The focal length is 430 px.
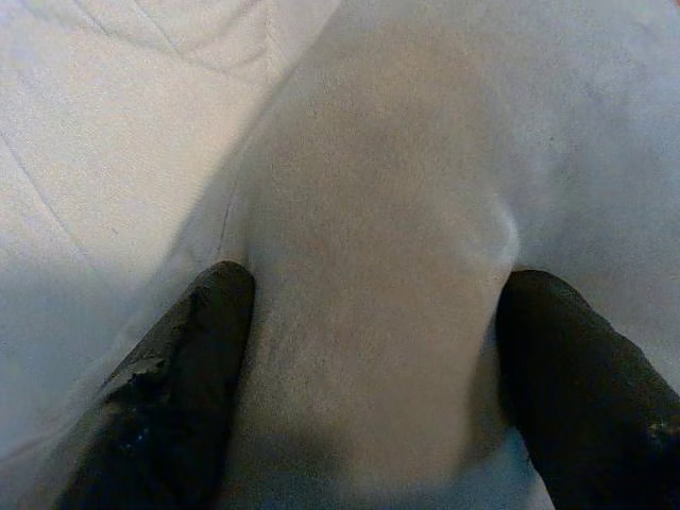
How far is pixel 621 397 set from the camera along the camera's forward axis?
6.2cm

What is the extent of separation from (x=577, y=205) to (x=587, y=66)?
32 millimetres

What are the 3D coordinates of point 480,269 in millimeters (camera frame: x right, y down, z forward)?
(29, 4, 87)

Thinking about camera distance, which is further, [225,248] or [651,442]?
[225,248]

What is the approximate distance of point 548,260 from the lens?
96 millimetres

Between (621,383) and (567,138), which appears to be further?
(567,138)

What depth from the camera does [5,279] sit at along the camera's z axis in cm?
10.5

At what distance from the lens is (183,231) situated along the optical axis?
11.9cm

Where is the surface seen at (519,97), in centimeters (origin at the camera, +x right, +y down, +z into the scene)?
(4.0, -3.4, 9.3)

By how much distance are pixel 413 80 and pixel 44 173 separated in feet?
0.324

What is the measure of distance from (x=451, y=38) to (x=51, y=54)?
4.30 inches

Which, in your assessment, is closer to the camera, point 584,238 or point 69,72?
point 584,238

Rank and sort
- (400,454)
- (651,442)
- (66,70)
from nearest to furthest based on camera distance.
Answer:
(651,442)
(400,454)
(66,70)

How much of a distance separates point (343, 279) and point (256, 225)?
2.7 cm

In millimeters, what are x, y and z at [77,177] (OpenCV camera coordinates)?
(-72, -20, 118)

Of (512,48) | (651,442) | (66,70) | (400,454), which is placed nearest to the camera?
(651,442)

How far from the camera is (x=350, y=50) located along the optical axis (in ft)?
0.354

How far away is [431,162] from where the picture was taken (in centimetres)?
8.8

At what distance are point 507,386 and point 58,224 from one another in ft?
0.383

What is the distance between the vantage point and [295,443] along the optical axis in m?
0.076

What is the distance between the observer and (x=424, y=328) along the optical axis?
81mm

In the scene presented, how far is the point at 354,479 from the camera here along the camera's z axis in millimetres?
73

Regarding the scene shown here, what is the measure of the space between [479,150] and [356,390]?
0.055m
